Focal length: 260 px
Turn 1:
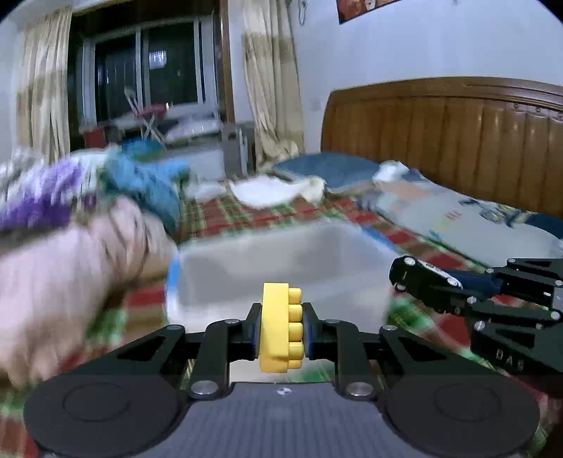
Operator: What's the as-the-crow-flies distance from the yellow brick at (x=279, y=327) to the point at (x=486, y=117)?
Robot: 105.6 cm.
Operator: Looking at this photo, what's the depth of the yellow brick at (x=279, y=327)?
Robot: 12.8 cm.
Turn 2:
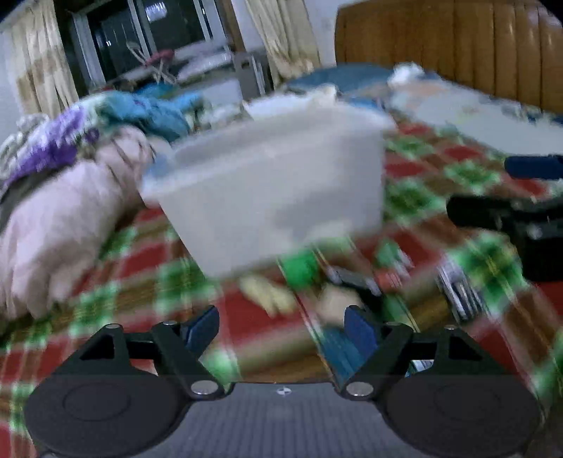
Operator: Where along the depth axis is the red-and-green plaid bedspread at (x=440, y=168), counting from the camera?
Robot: 39.8 cm.
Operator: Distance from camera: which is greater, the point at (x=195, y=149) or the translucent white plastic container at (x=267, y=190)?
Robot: The point at (x=195, y=149).
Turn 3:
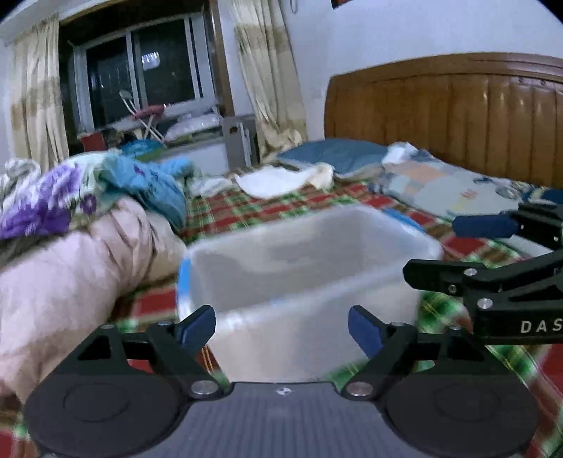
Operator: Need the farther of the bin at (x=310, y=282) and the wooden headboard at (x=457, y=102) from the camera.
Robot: The wooden headboard.
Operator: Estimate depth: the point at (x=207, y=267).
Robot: 34.0 cm.
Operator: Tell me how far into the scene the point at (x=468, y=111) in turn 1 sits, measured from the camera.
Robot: 70.9 cm.
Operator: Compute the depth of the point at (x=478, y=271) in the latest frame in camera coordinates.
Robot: 10.1 cm.
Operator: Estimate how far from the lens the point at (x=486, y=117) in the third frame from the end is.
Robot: 64.4 cm.
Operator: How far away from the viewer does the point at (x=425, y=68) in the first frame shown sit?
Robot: 85.7 cm.
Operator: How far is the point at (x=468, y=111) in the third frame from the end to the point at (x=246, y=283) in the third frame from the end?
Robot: 101.8 cm.
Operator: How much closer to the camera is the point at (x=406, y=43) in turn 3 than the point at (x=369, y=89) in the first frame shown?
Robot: 35.0 cm.
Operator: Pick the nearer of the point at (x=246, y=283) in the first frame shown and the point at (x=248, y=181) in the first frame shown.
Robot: The point at (x=246, y=283) in the first frame shown.
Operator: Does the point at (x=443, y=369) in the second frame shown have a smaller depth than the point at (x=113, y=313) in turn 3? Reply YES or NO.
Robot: YES.
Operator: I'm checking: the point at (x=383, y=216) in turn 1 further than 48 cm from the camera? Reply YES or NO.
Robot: YES.
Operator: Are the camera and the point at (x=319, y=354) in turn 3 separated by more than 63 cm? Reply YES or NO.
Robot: NO.
